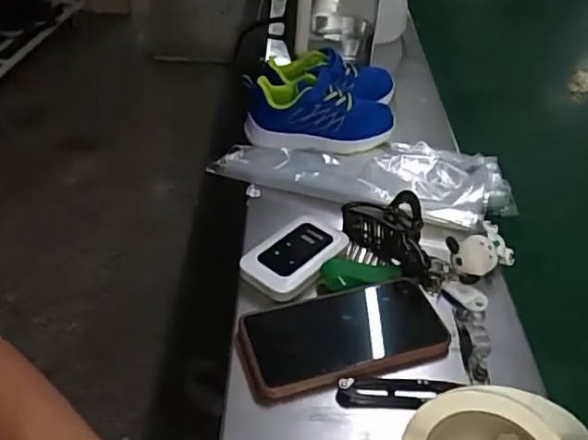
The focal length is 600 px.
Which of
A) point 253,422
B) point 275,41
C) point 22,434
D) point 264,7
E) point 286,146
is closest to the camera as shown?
point 22,434

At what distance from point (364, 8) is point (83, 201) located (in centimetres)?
122.6

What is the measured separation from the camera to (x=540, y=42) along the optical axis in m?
1.159

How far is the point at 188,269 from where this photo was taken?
149.6 cm

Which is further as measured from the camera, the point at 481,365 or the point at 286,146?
the point at 286,146

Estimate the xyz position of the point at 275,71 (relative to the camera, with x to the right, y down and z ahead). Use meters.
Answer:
(-0.022, -0.174, 0.703)

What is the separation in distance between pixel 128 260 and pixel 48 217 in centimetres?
32.9

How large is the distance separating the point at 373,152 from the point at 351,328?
265 millimetres

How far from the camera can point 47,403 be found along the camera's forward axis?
12.87 inches

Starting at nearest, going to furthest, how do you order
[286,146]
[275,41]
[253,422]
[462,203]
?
[253,422], [462,203], [286,146], [275,41]

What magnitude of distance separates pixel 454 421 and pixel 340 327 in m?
0.117

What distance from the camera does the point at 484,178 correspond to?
0.619 metres

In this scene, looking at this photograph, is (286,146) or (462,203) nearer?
(462,203)

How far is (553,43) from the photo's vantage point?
115.2 centimetres

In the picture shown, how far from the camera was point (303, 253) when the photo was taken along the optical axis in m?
0.533

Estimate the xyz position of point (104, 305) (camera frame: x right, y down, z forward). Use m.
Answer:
(-0.458, 0.206, 1.445)

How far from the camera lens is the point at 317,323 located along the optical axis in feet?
1.604

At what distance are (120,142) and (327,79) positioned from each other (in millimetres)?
1450

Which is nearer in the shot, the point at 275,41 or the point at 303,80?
the point at 303,80

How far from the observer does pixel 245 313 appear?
49.4cm

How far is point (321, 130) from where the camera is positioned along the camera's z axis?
67.7 cm

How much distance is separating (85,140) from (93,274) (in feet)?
2.225

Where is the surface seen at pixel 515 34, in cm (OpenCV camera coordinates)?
(43.1, -36.1, 116.6)
